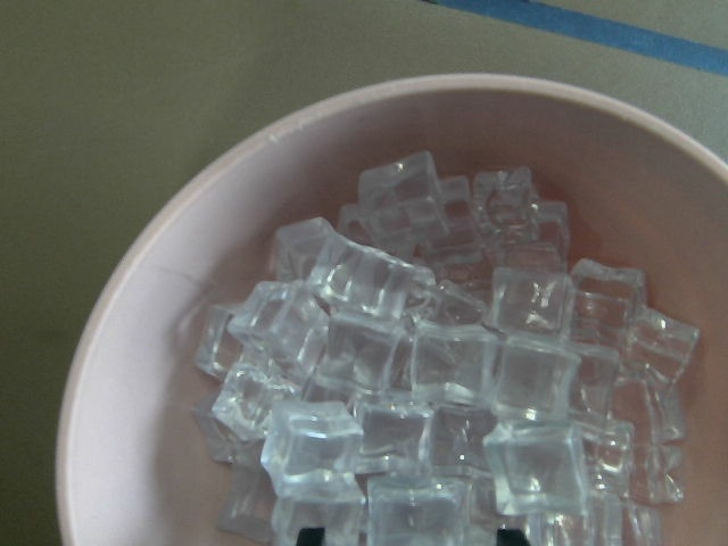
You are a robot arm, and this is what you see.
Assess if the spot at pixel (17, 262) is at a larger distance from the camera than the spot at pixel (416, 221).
yes
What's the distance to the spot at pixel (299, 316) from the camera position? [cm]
16.4cm
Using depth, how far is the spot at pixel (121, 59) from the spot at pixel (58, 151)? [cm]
4.5cm
